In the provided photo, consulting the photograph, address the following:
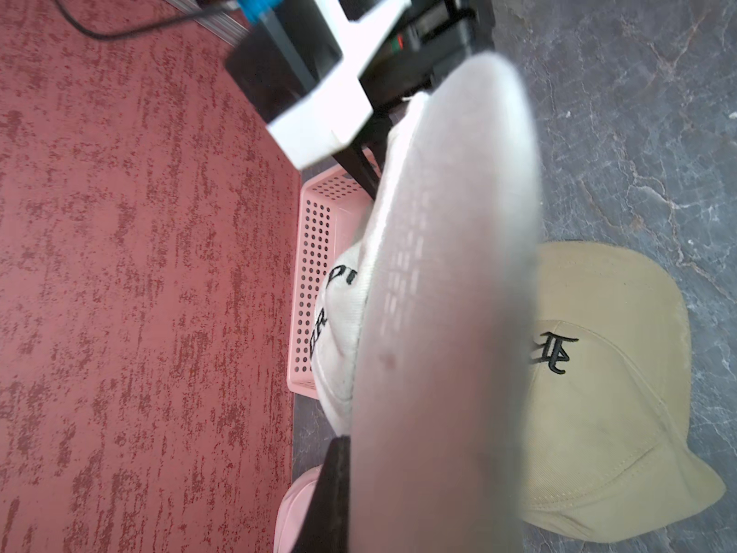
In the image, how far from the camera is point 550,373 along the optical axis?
0.261 m

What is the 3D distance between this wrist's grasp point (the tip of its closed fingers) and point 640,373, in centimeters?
28.7

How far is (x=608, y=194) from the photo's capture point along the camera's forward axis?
1.051 feet

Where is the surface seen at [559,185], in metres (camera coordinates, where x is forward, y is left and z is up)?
(0.351, -0.210, 0.094)

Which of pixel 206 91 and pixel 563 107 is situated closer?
pixel 563 107

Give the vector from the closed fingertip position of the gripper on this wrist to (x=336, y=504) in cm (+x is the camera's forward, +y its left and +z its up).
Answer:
(-2.8, 0.3, 0.4)

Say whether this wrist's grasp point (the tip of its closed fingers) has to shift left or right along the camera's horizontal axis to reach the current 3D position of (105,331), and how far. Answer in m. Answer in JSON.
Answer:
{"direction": "left", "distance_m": 0.388}

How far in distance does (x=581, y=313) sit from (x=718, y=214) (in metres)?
0.124

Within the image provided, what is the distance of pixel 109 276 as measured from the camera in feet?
1.513

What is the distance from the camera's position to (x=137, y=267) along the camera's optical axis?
0.490 metres

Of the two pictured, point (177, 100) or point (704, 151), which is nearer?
point (704, 151)

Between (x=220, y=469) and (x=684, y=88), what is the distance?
2.504 ft

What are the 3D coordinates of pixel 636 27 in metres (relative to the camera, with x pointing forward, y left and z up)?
(0.324, -0.270, 0.236)

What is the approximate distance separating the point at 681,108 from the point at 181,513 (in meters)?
0.786

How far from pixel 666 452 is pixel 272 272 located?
2.055ft

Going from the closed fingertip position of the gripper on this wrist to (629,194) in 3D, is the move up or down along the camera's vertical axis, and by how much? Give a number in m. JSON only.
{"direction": "up", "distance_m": 0.124}

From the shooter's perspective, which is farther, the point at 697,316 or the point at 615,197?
the point at 615,197

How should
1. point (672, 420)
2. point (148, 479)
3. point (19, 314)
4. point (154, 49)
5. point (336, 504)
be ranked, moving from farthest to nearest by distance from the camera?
point (154, 49) → point (148, 479) → point (19, 314) → point (672, 420) → point (336, 504)

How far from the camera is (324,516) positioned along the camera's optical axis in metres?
0.064

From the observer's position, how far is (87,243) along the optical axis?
447 millimetres

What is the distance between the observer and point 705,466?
249 mm

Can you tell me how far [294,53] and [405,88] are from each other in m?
0.084

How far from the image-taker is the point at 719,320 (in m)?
0.259

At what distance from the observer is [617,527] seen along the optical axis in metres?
0.229

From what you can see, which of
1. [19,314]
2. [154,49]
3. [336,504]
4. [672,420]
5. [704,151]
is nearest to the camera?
[336,504]

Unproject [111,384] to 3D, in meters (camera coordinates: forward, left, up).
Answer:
(0.442, 0.378, -0.149)

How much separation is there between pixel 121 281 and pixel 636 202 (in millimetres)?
665
